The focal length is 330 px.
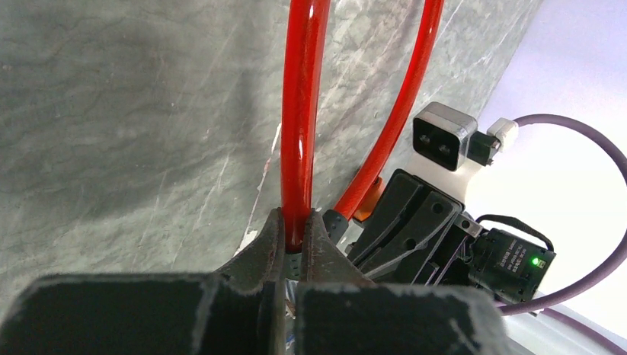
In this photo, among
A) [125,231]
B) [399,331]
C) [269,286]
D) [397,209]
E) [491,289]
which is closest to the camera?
[399,331]

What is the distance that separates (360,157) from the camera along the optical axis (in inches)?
11.81

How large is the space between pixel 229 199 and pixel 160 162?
0.179 feet

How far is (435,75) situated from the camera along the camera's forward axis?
1.130 feet

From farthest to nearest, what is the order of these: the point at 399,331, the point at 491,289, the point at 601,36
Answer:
the point at 601,36, the point at 491,289, the point at 399,331

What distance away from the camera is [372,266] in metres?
0.229

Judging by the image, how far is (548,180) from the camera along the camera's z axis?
0.650m

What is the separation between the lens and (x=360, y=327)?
0.102 feet

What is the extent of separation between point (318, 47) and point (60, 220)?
111mm

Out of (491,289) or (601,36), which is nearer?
(491,289)

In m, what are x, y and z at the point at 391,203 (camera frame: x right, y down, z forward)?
(0.060, 0.020, 0.252)

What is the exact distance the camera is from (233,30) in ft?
0.444

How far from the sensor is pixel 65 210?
0.391ft

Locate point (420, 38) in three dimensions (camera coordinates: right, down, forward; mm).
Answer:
(71, -93, 218)

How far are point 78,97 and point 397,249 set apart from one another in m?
0.201

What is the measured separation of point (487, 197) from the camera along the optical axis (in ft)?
2.359

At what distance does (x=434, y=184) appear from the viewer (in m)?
0.260

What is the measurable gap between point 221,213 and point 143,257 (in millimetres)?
45

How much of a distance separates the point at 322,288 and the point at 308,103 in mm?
84

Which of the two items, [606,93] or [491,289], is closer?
[491,289]

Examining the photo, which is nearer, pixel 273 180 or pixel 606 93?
pixel 273 180

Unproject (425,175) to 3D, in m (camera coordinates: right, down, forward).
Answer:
(0.090, -0.001, 0.264)
